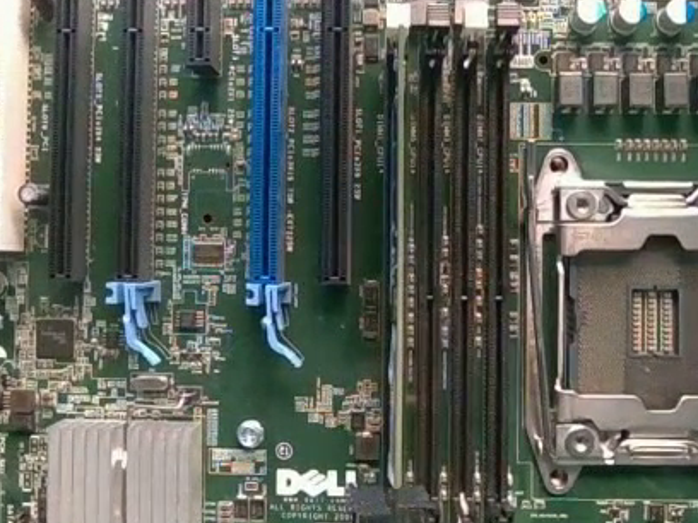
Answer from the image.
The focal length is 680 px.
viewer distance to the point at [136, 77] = 0.20 m
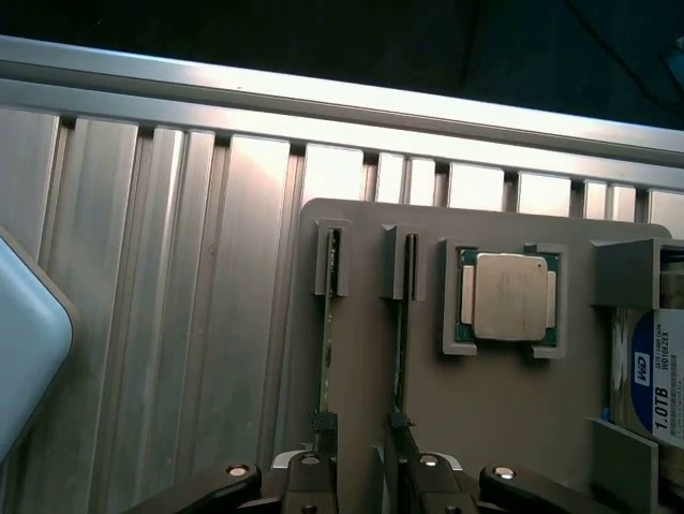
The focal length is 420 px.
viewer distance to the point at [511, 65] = 1.19 m
